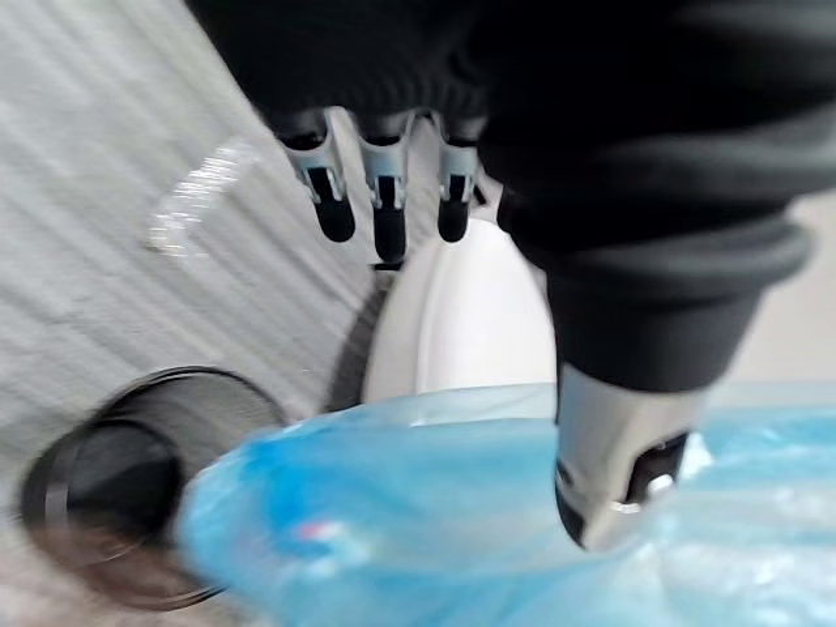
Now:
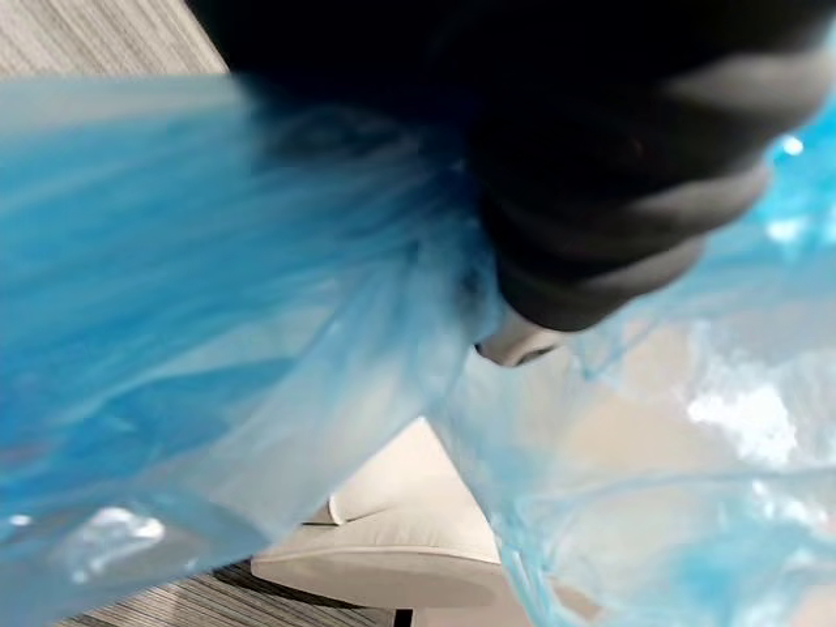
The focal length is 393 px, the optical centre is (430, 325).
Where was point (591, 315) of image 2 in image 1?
on the gripper
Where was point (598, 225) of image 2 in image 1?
on the gripper
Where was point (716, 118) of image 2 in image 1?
on the gripper
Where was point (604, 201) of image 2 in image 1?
on the gripper
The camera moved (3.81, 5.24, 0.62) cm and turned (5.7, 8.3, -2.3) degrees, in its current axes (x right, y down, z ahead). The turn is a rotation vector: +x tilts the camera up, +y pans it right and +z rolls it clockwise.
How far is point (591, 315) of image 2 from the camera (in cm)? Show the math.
Same point in image 1: it moves with the camera, so can't triangulate
Depth by eye ≈ 5.9 cm
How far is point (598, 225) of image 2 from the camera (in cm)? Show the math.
Same point in image 1: it moves with the camera, so can't triangulate
Depth by eye ≈ 4.5 cm
